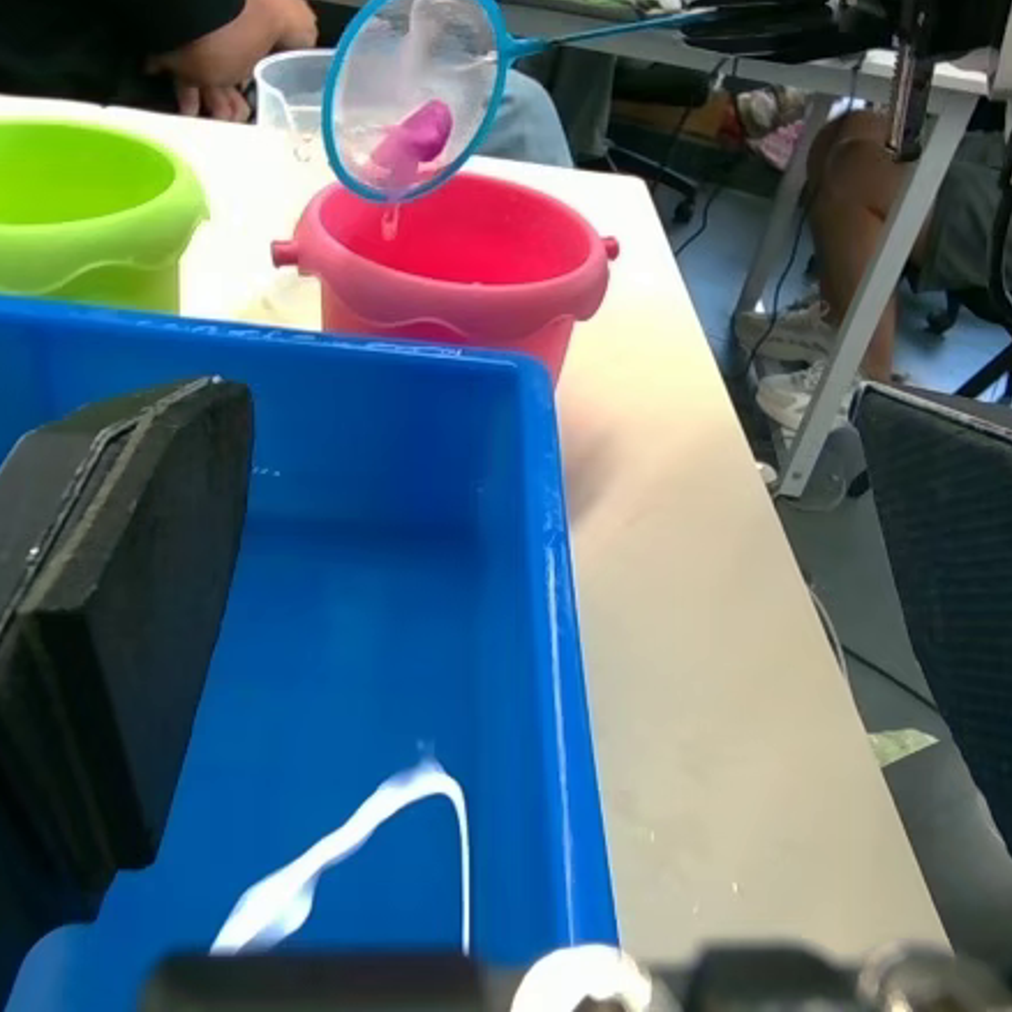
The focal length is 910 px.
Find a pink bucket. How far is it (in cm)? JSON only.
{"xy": [493, 262], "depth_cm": 36.8}
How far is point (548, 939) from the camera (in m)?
0.143
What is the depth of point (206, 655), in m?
0.083
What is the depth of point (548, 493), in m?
0.231
